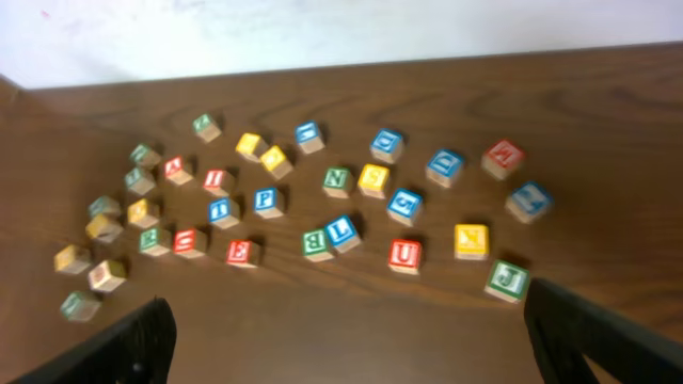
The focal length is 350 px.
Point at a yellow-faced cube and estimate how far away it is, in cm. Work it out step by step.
Position in the image: (374, 180)
Edge pixels: (370, 195), (376, 166)
Apparent span = √((376 − 370)² + (195 − 166)²) = 30 px
Physical span ≈ 3.7 cm
Distance = focal length × physical span ÷ apparent span = 350 × 3.7 ÷ 30 = 43.2 cm
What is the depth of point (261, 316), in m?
0.424
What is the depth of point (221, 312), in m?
0.443
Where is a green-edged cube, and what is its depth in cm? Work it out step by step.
Position in the image: (316, 249)
Edge pixels: (311, 232), (320, 260)
Apparent span = √((320 − 311)² + (260 − 232)²) = 29 px
Physical span ≈ 3.6 cm
Distance = focal length × physical span ÷ apparent span = 350 × 3.6 ÷ 29 = 43.4 cm
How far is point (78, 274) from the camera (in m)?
0.540
